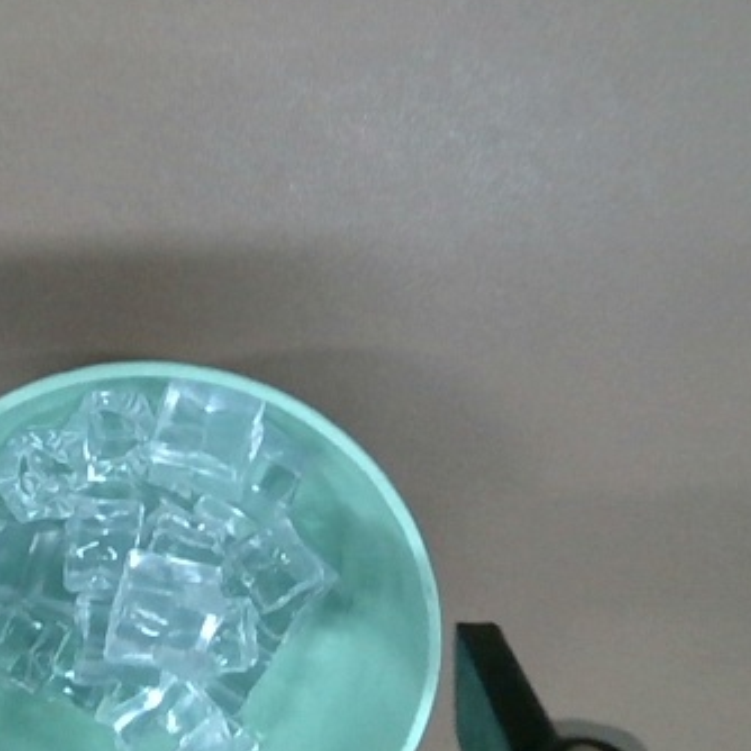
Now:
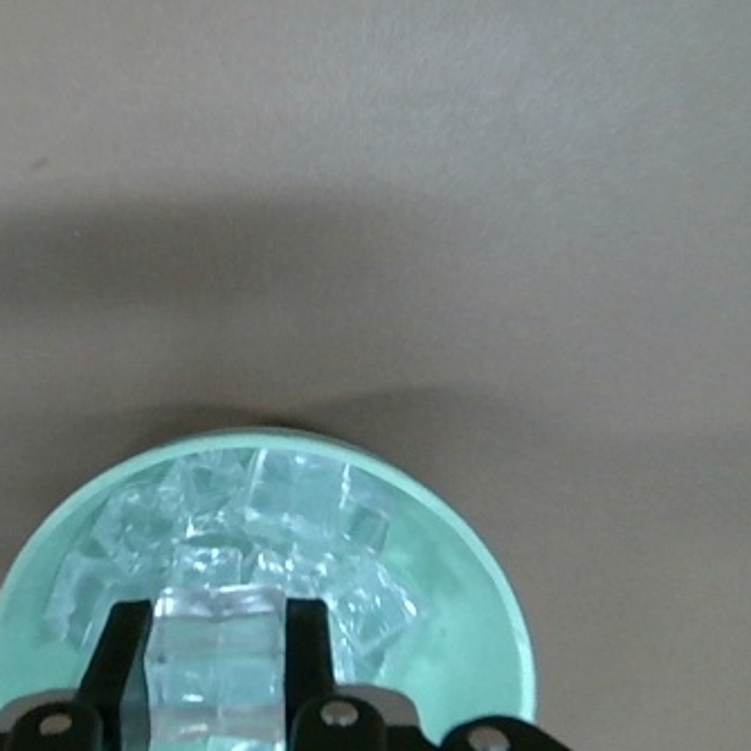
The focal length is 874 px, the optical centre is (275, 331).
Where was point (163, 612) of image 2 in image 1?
moved
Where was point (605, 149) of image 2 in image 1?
[541, 119]
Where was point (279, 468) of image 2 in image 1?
[190, 413]
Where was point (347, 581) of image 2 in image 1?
[257, 541]
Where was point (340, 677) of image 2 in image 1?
[244, 645]
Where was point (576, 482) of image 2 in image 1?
[496, 456]
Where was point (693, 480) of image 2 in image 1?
[611, 460]
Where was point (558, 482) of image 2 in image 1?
[478, 455]
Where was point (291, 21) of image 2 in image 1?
out of view
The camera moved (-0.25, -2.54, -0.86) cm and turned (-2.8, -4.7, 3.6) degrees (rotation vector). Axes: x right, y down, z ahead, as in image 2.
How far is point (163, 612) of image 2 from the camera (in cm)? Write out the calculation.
In image 1: it moved, so can't triangulate
Estimated depth: about 15.2 cm
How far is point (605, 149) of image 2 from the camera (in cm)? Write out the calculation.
In image 1: (541, 119)
Lens distortion: small
Without the rotation = (541, 119) rotated by (2.8, 4.7, -3.6) degrees = (610, 47)
Shift in y = 47 - 149 = -102 px
Pixels from centre = 47 - 331 = -284 px
Depth = (focal length * move down - pixels from centre * move ahead) / shift = (874 * (-2.54) - (-284) * (-0.86)) / (-102) = (-2219.96 - 244.24) / (-102) = -2464.2 / (-102) = 24.2 cm
